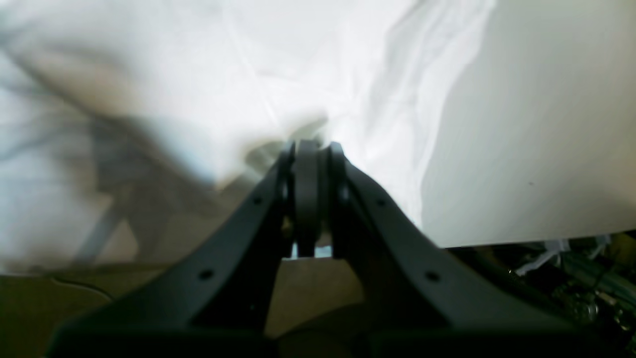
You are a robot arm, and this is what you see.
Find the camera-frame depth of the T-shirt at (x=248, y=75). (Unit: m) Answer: 0.143 metres
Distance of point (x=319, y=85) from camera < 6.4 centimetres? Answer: nope
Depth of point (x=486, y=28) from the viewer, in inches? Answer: 7.6 inches
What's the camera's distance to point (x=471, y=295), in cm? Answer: 5.3 centimetres
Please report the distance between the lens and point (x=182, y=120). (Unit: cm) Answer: 13.9 centimetres
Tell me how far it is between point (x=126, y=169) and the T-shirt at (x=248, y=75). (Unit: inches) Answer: 3.1 inches
